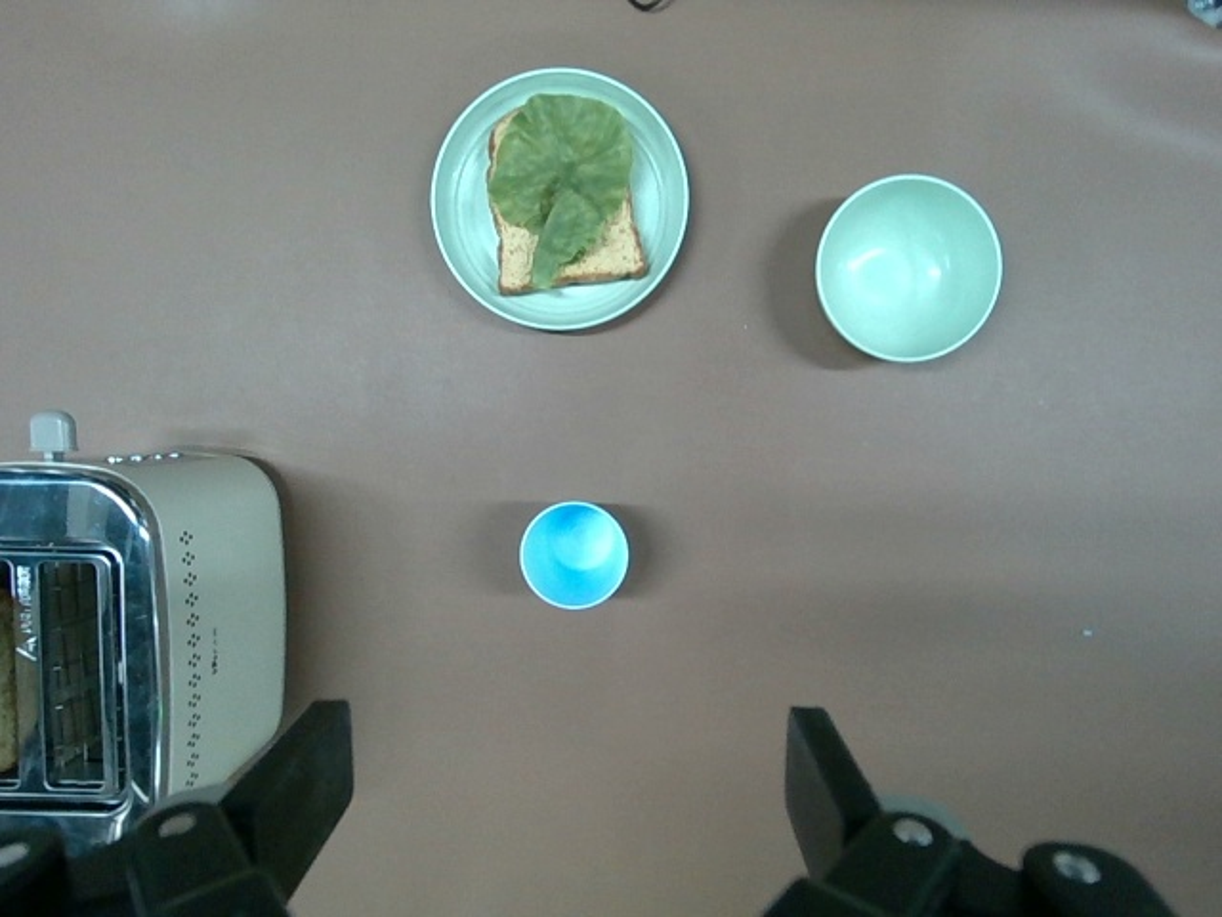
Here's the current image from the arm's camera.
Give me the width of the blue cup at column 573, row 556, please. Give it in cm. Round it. ~8 cm.
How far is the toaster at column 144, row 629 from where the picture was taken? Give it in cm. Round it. ~43 cm.
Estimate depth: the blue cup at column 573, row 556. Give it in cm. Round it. ~59 cm.
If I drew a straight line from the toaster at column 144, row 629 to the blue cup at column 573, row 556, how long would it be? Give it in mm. ~292 mm.
